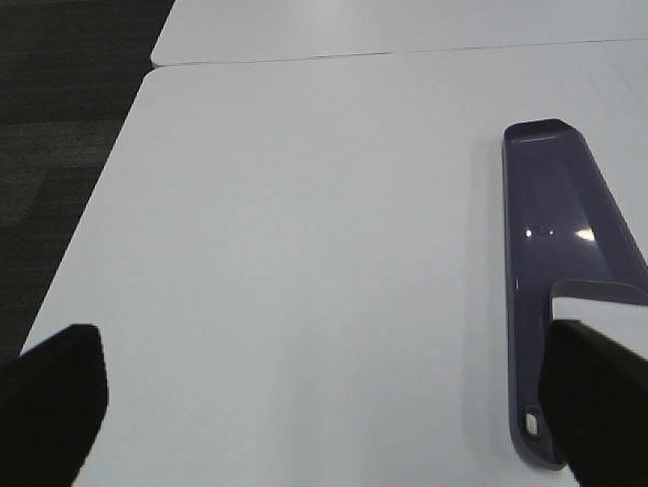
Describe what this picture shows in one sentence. A white tabletop with a long, dark purple plastic object on the right that has a white section, seen between two black gripper fingers, with a dark floor at the upper left.
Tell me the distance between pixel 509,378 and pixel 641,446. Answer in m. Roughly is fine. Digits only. 0.32
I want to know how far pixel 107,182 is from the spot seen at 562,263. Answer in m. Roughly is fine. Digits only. 0.43
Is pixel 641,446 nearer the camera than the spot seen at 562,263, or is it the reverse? pixel 641,446
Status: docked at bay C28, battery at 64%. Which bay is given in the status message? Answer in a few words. Bay C28
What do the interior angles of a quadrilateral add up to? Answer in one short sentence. They add up to 360 degrees.
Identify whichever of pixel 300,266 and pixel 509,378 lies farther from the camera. pixel 300,266
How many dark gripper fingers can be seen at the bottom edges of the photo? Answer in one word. Two
